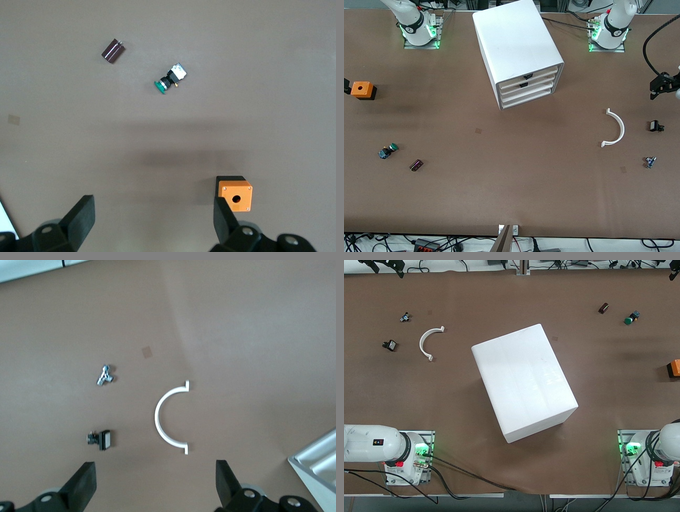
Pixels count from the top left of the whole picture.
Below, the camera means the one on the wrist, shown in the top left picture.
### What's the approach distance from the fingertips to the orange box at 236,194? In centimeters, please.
33.4 cm

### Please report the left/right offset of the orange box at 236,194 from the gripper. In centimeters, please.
right: 18.4 cm

